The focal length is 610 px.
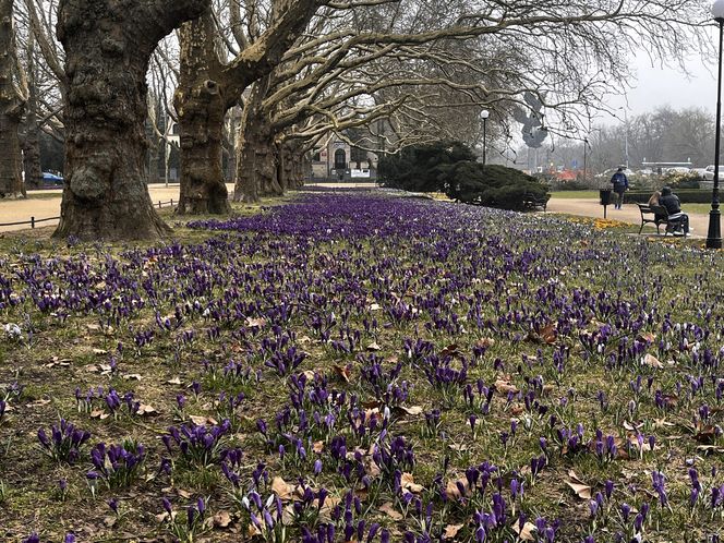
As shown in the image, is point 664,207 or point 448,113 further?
point 448,113

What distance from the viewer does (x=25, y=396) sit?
11.5 ft

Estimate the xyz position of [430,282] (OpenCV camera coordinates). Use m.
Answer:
(0.82, 0.14, 7.30)

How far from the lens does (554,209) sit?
32.1 metres

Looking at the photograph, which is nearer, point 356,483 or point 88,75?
point 356,483

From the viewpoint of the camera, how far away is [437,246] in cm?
1068

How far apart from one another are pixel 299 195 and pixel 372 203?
9.50 meters

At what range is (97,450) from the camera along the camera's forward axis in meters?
2.54

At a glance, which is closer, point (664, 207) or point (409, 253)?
point (409, 253)

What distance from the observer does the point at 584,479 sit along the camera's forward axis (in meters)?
2.66

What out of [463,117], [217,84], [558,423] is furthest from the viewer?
[463,117]

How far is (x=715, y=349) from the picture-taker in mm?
4496

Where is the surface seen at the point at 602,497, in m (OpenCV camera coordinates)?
(0.93, 0.87, 2.35)

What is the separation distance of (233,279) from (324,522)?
521 cm

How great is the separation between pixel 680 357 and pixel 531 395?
5.46 feet

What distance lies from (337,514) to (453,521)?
17.6 inches

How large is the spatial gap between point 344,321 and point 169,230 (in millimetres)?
7775

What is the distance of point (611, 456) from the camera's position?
110 inches

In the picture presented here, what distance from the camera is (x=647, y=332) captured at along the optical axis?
5.14 m

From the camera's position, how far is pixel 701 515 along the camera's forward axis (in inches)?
93.7

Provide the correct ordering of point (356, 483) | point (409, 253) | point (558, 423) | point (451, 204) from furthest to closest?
point (451, 204)
point (409, 253)
point (558, 423)
point (356, 483)

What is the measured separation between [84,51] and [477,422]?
983 cm

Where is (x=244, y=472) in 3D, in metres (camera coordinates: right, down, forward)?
(-0.52, 0.90, 2.71)
